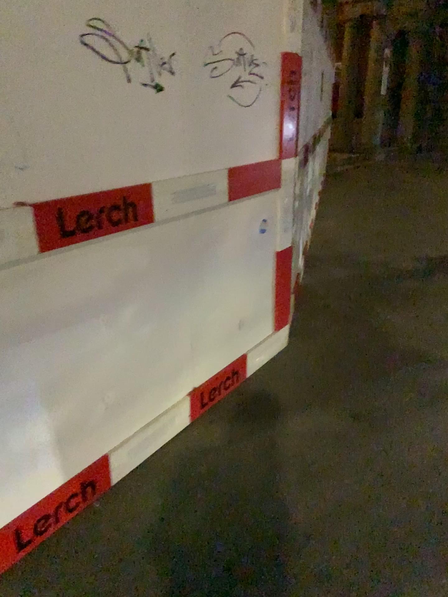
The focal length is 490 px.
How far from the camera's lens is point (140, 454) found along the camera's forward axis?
1.25m

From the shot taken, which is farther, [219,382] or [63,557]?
[63,557]

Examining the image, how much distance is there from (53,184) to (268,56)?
1309 mm

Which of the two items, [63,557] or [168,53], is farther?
[63,557]

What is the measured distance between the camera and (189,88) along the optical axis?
1.57 metres

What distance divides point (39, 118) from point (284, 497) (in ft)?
4.54

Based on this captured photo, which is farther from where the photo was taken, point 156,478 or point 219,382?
point 219,382

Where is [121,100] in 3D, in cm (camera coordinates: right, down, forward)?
(-34, -65, 167)

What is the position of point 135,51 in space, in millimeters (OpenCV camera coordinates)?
(-233, -641, 1312)

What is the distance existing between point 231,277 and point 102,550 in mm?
780

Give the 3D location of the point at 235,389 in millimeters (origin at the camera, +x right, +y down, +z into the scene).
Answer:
(33, 258, 1302)

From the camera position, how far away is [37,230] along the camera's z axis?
1.48 m

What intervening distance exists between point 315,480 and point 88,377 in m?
0.87

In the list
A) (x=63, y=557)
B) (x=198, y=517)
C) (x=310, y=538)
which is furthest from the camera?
(x=310, y=538)

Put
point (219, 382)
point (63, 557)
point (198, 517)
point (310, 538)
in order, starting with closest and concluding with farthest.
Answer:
point (198, 517) < point (219, 382) < point (63, 557) < point (310, 538)

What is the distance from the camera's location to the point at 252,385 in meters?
1.32

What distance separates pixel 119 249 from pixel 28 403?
672mm

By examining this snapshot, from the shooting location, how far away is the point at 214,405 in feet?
4.25

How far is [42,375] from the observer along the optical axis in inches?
48.3

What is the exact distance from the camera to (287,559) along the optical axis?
1.57m

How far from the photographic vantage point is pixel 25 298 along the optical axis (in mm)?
1503

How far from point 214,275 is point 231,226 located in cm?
14

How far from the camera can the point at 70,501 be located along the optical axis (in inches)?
46.2
